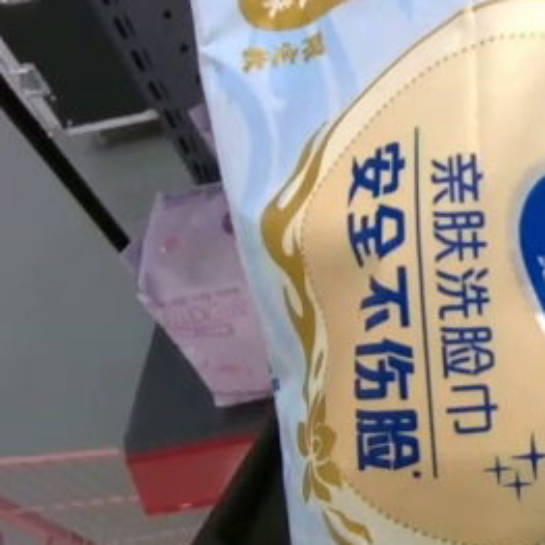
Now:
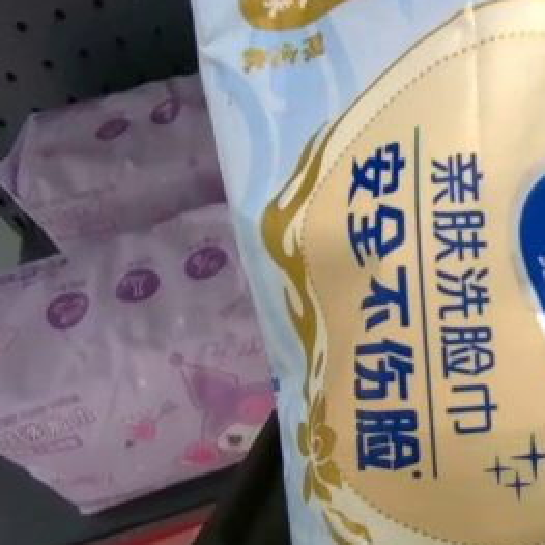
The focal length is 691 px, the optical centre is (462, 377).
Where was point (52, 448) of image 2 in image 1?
[209, 332]
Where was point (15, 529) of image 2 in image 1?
[162, 410]
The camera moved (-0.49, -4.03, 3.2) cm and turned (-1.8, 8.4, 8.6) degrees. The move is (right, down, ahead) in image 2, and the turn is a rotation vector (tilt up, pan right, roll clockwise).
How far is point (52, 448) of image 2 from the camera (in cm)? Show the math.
In image 1: (209, 332)
Lens distortion: small
With the camera's turn undone = (209, 332) rotated by (1.8, -8.4, -8.6) degrees = (80, 355)
Shift in y = 355 − 448 = -93 px
Pixels from centre = 355 − 377 = -22 px
Depth = (focal length × move down − pixels from centre × move ahead) ÷ shift = (691 × (-4.03) − (-22) × 3.2) ÷ (-93) = (-2784.73 − (-70.4)) ÷ (-93) = -2714.33 ÷ (-93) = 29.2 cm
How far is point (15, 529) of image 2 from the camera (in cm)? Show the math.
In image 1: (162, 410)
Lens distortion: small
With the camera's turn undone = (162, 410) rotated by (1.8, -8.4, -8.6) degrees = (41, 446)
Shift in y = 446 − 529 = -83 px
Pixels from centre = 446 − 377 = 69 px
Depth = (focal length × move down − pixels from centre × move ahead) ÷ shift = (691 × (-4.03) − 69 × 3.2) ÷ (-83) = (-2784.73 − 220.8) ÷ (-83) = -3005.53 ÷ (-83) = 36.2 cm
